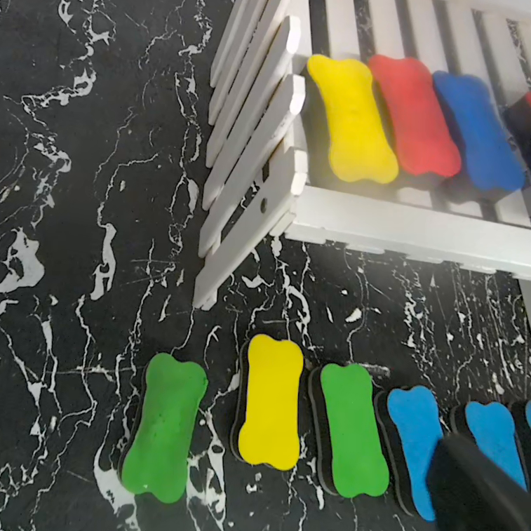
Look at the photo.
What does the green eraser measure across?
About 31mm
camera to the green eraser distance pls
About 272mm
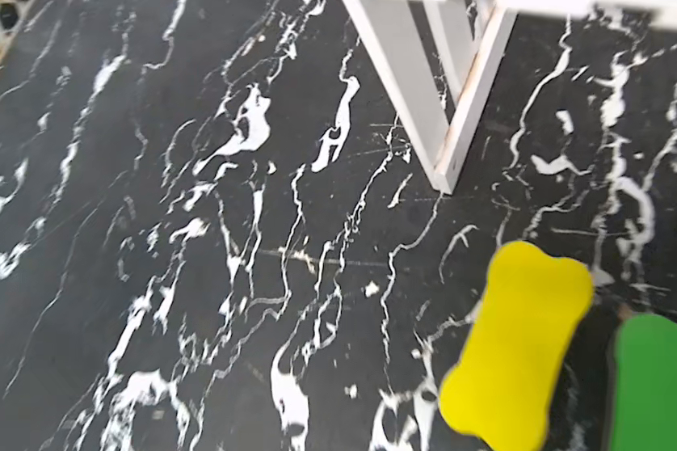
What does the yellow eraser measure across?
About 35mm
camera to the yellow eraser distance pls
About 204mm
